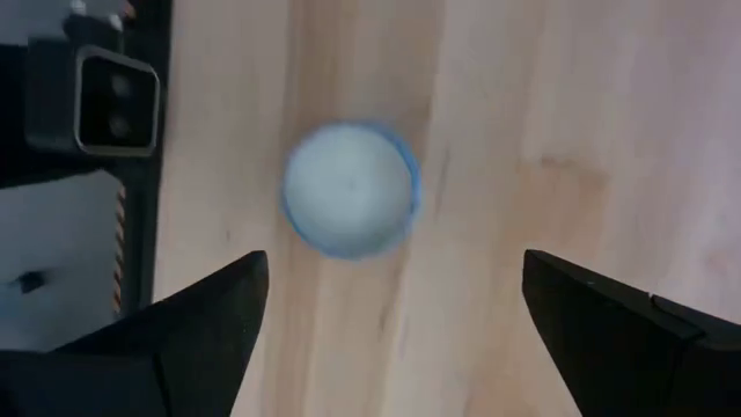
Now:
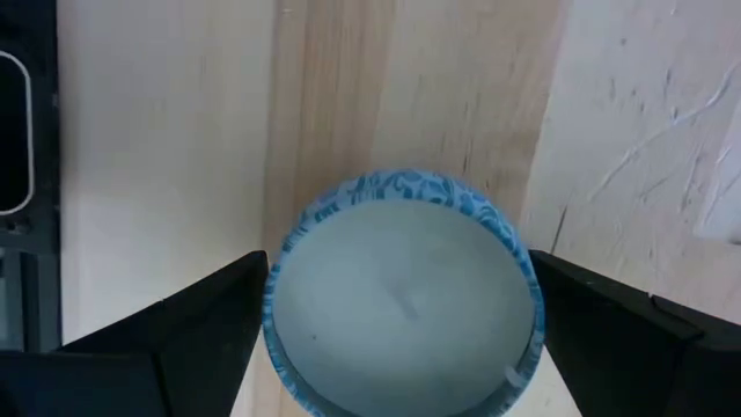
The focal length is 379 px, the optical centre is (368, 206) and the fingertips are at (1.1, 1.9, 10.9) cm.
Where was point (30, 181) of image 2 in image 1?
[153, 135]
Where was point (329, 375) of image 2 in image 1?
[315, 225]
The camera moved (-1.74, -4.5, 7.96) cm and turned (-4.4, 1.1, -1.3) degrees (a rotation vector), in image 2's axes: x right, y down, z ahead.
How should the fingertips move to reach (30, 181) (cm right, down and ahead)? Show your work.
Match in image 1: (153, 135)
Lens distortion: small
With the camera's turn undone = (153, 135) rotated by (4.4, -1.1, 1.3) degrees = (141, 98)
Disparity in x = 141 - 30 = 111 px
Pixels from centre = 141 - 368 = -227 px
Depth = (focal length · move right - pixels from centre · move ahead) / disparity = (379 · (-1.74) - (-227) · 7.96) / 111 = (-659.46 - (-1806.92)) / 111 = 1147.46 / 111 = 10.3 cm
Right of the camera = (x - centre x) · depth / focal length = (30 - 368) · 10.3 / 379 = -9.2 cm
Down from the camera = (y - centre y) · depth / focal length = (181 - 206) · 10.3 / 379 = -0.7 cm
From the fingertips = (right, down, depth) - fingertips = (-9.2, -0.7, 10.3) - (1.1, 1.9, 10.9) = (-10.3, -2.6, -0.6) cm
Between the fingers? no
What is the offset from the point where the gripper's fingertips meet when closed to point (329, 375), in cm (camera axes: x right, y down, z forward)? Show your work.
Match in image 1: (315, 225)
Lens distortion: small
With the camera's turn undone = (315, 225) rotated by (4.4, -1.1, 1.3) degrees = (308, 195)
Disparity in y = 195 - 375 = -180 px
Pixels from centre = 195 - 206 = -11 px
Depth = (focal length · move down - pixels from centre · move ahead) / disparity = (379 · (-4.5) - (-11) · 7.96) / (-180) = (-1705.5 - (-87.56)) / (-180) = -1617.94 / (-180) = 9.0 cm
Right of the camera = (x - centre x) · depth / focal length = (329 - 368) · 9.0 / 379 = -0.9 cm
Down from the camera = (y - centre y) · depth / focal length = (375 - 206) · 9.0 / 379 = 4.0 cm
From the fingertips = (right, down, depth) - fingertips = (-0.9, 4.0, 9.0) - (1.1, 1.9, 10.9) = (-2.0, 2.1, -1.9) cm
Between the fingers? maybe
